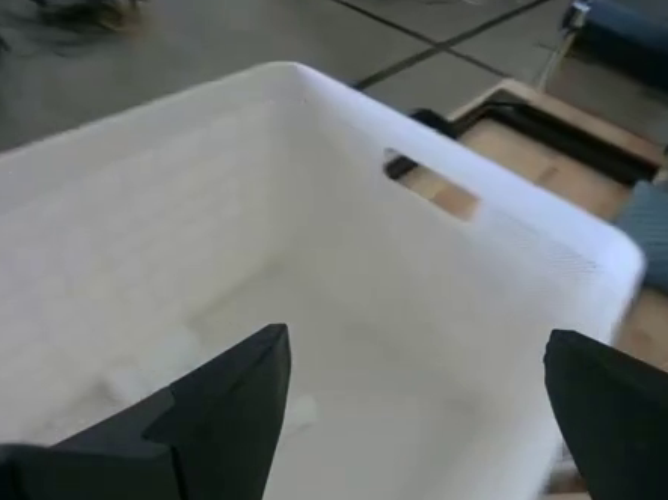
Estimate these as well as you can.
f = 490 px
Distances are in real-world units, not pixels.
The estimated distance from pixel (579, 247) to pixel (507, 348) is 11 cm.
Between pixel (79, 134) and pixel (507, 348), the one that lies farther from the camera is pixel (507, 348).
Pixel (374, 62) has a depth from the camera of 259 cm.
